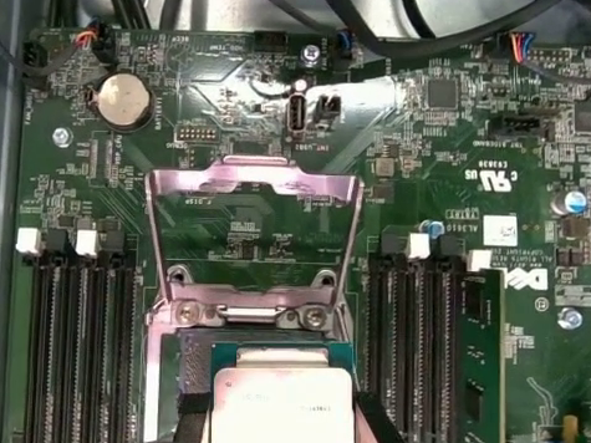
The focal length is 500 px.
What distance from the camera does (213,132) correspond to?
18.7 centimetres

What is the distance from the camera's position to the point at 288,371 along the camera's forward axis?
0.153 m

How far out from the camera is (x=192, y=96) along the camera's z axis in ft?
0.615

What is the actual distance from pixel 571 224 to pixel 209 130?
142 millimetres

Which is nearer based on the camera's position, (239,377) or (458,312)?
(239,377)

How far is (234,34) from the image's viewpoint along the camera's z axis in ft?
0.625

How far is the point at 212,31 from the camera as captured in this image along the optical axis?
19.0cm

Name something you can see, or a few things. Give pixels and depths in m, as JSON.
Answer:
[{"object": "cpu cover", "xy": [254, 169], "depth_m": 0.134}]

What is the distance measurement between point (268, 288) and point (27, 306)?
8.9cm

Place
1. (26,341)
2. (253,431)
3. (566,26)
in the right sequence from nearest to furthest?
(253,431)
(26,341)
(566,26)

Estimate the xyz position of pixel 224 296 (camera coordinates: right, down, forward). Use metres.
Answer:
(-0.026, 0.027, 0.178)

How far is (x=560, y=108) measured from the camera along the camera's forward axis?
7.88 inches

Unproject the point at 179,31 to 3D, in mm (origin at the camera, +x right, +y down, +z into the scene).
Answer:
(-45, -75, 189)

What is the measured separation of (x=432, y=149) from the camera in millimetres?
195

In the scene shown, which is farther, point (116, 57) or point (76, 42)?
point (116, 57)

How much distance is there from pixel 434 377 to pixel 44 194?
0.161m

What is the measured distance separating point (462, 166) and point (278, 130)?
7.2 centimetres

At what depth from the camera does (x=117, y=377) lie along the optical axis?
176 millimetres
